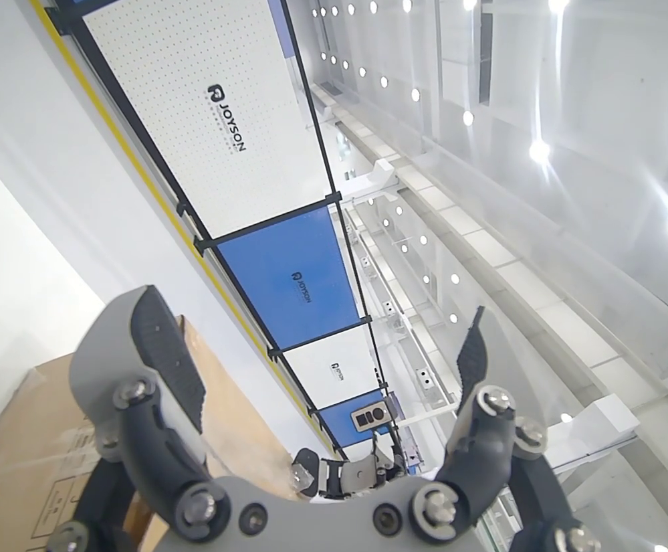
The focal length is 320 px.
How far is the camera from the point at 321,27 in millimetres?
10536

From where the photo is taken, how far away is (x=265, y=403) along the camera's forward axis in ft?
8.774

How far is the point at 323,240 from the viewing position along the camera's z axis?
2.668m

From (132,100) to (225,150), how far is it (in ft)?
1.908

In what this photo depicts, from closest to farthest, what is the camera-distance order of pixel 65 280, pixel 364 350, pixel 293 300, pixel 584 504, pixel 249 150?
pixel 65 280 < pixel 249 150 < pixel 293 300 < pixel 364 350 < pixel 584 504

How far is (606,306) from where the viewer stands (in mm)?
6342

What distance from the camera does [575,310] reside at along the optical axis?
6815 mm

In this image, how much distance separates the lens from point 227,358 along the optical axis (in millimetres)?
2247

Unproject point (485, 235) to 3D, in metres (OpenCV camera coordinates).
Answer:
(4.013, -1.077, 8.627)

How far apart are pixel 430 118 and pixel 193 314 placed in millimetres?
9540

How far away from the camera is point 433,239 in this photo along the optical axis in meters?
9.875

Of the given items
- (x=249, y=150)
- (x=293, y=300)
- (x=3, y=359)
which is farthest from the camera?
(x=293, y=300)

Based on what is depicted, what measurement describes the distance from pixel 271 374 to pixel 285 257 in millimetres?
1247

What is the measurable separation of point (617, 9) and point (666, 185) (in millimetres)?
2845

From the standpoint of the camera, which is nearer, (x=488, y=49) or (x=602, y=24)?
(x=602, y=24)

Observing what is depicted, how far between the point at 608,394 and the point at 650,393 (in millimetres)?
744

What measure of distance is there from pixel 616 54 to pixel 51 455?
24.907ft

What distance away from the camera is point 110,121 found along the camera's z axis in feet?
5.820

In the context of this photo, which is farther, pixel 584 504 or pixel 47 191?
pixel 584 504

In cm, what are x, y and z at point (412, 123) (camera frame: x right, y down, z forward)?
(245.0, -475.1, 1021.8)

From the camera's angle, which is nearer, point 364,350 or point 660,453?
point 364,350

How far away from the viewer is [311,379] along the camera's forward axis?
12.120 feet

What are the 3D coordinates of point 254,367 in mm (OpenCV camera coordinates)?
(-692, 802, 2727)
